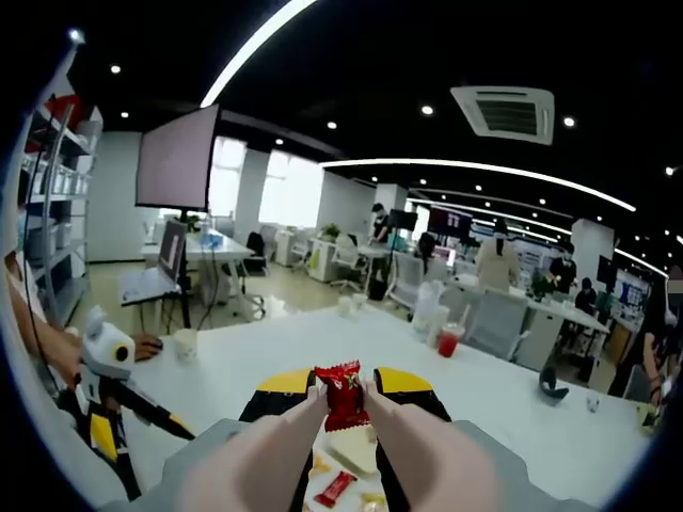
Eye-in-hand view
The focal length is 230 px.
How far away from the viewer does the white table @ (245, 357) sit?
59.9 centimeters.
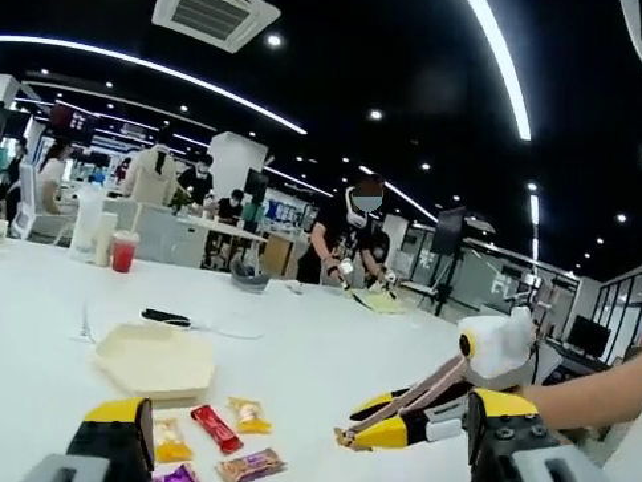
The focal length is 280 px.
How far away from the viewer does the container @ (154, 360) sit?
39.4 centimeters.
